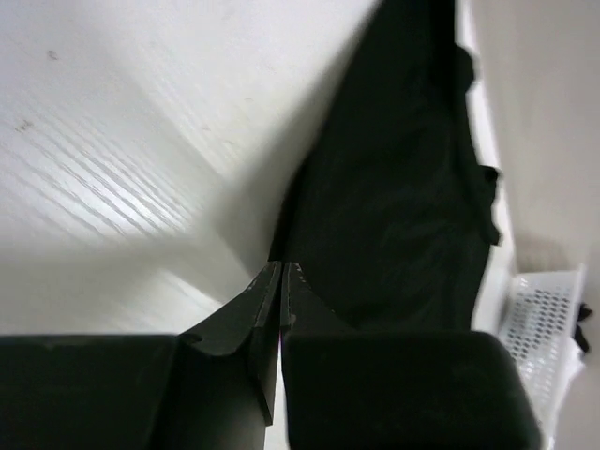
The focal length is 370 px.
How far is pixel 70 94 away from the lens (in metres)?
0.119

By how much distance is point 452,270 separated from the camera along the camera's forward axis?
0.409 metres

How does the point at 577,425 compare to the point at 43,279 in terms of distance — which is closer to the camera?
the point at 43,279

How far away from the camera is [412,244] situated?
326 mm

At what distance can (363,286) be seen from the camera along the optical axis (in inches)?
10.54

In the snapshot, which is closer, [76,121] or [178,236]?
[76,121]

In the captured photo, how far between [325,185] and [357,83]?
0.074 meters

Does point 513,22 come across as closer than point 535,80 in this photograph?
Yes

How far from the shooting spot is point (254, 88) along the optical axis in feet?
0.577

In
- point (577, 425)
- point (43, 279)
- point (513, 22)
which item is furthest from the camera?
point (577, 425)

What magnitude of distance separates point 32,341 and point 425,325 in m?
0.375

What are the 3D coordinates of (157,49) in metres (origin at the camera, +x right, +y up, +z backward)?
(-0.052, 0.069, -0.138)

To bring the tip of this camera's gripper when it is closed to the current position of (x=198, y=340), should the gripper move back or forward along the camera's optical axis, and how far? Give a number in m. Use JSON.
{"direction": "back", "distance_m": 0.078}

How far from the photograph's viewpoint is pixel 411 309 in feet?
1.096

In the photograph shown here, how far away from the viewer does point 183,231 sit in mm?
157

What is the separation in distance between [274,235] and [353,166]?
0.083 meters

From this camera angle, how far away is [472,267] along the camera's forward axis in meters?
0.468

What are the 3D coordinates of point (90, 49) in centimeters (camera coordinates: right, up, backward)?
(-6.8, 6.1, -12.2)

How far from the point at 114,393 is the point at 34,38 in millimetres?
125

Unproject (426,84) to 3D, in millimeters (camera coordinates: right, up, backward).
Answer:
(115, 126, -314)

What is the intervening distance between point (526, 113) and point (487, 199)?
123 mm

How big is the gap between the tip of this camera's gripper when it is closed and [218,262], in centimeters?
3.9

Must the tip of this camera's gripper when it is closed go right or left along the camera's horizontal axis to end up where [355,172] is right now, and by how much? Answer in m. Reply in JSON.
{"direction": "right", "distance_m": 0.047}

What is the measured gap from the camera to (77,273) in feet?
0.419

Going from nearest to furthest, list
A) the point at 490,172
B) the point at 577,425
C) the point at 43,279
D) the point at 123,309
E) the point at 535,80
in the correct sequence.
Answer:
1. the point at 43,279
2. the point at 123,309
3. the point at 535,80
4. the point at 490,172
5. the point at 577,425

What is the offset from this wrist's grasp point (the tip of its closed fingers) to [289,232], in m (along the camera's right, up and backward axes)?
(0.003, 0.016, -0.056)
